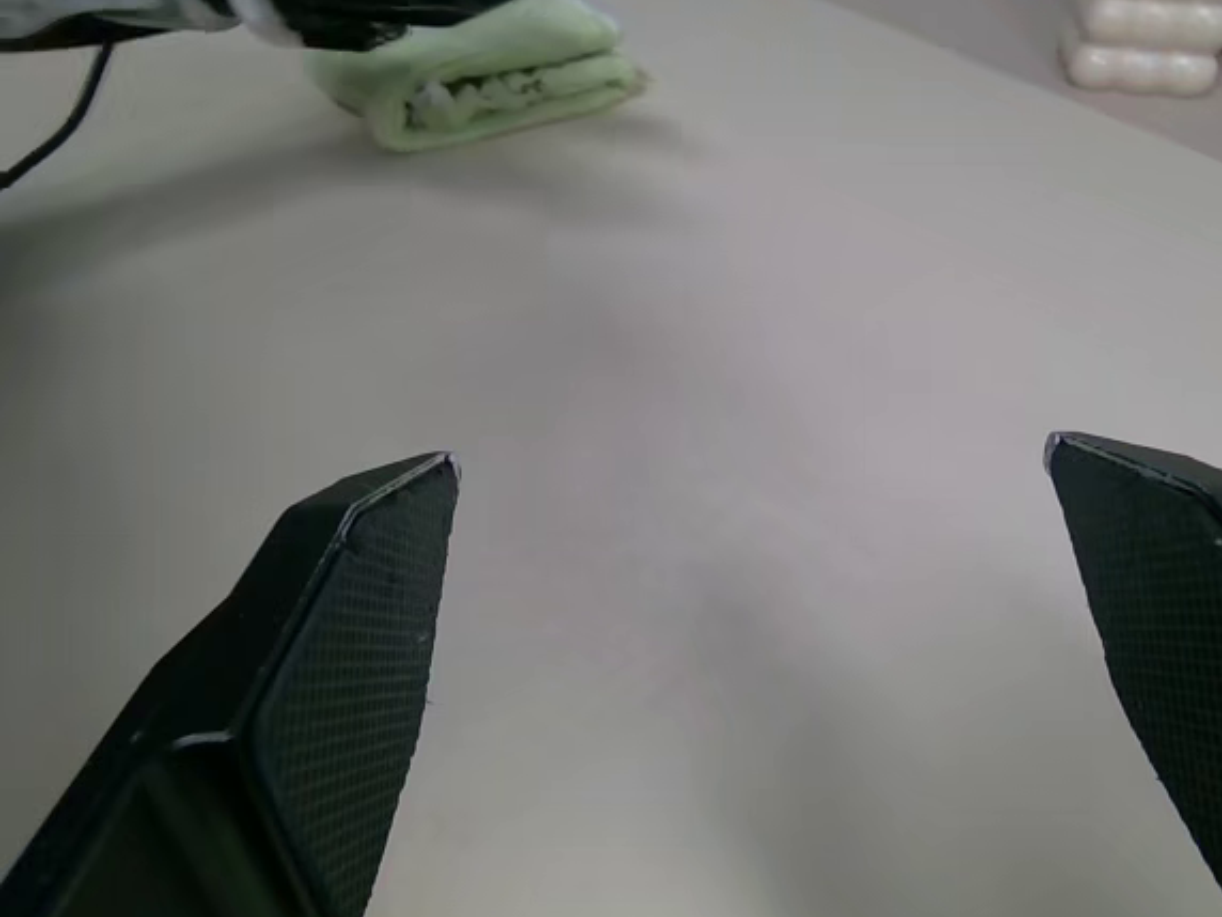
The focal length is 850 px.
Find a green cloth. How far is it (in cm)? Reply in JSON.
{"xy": [535, 63], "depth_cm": 44.2}
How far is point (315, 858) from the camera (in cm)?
6.3
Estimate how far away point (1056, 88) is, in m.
0.532
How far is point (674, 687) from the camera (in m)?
0.213
